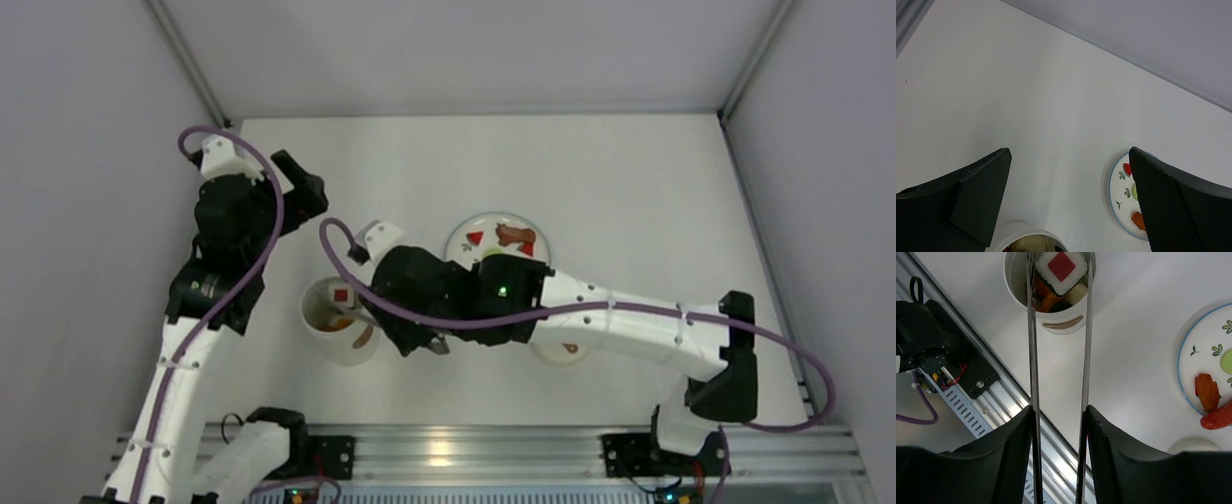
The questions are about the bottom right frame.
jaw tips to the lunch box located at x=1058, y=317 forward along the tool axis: 0.128 m
